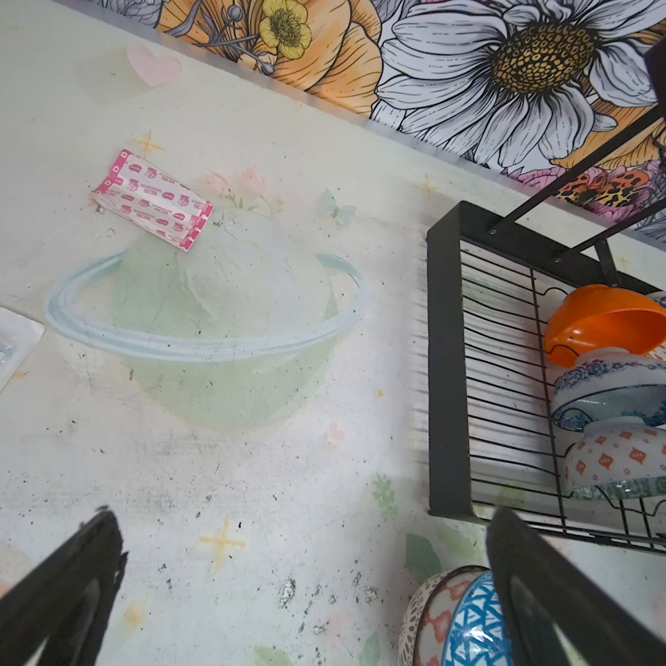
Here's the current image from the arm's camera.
Q: Suppose the pink plaster packet near 140,192 stays put and the gripper edges left from the camera's view. Does the gap between them shrink?
A: yes
Q: If I push the blue-white geometric bowl near 617,382 from its right side, will it move away from the centre or toward the centre of the photo?
A: toward the centre
